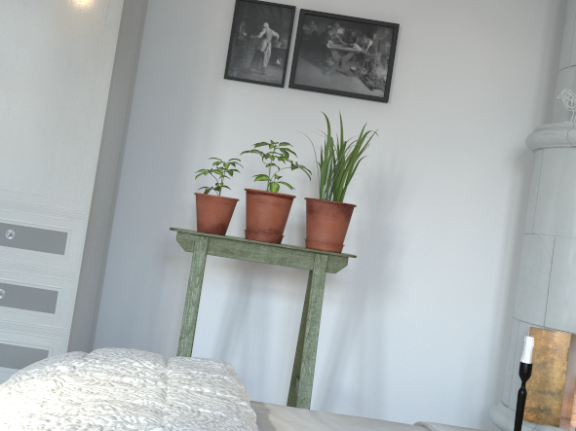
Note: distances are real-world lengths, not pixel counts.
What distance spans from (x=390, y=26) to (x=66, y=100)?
4.75ft

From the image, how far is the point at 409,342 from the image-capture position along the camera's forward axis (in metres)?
3.60

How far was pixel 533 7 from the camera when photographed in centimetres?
363

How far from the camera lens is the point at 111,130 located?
9.84ft

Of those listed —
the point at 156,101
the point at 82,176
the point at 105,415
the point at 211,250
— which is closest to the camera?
the point at 105,415

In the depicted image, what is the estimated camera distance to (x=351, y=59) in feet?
11.7

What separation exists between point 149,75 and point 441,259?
1.42m

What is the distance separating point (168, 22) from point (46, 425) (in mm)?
2780

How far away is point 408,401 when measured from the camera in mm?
3599

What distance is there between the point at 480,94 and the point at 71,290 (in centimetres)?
187

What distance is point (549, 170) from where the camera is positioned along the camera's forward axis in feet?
10.2

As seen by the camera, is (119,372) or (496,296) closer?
(119,372)

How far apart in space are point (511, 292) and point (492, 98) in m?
0.81

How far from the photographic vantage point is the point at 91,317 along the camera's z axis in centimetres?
324

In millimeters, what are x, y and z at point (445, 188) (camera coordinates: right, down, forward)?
(652, -114, 3604)

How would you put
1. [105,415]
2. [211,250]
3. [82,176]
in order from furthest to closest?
[211,250] → [82,176] → [105,415]

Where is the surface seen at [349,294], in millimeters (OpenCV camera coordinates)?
(250, 322, 3579)

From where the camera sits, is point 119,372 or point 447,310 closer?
point 119,372

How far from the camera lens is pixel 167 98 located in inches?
139

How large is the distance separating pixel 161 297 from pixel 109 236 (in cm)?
34

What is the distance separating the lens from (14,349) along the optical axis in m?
2.75

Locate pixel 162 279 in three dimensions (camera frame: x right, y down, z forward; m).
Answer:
(-0.51, 0.26, 3.52)

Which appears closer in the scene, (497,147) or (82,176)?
(82,176)
